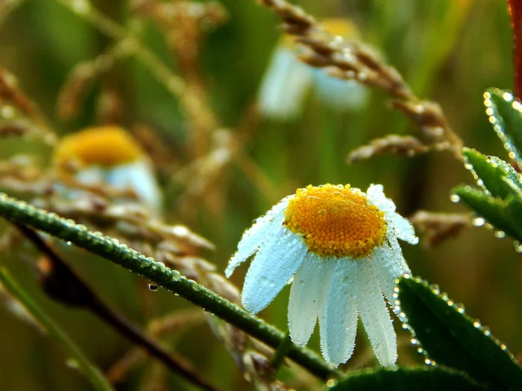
Query: teleop here, will the daisy flower at (329, 265) fit between the pads at 1.5 inches open? Yes or no?
Result: yes
Query: how far away is the daisy flower at (329, 265) from the camera in this shot
Result: 3.6 inches
Query: How much distance lies between the dew-covered petal at (338, 310) and the green leaf at (456, 337), point to point?
Result: 0.6 inches
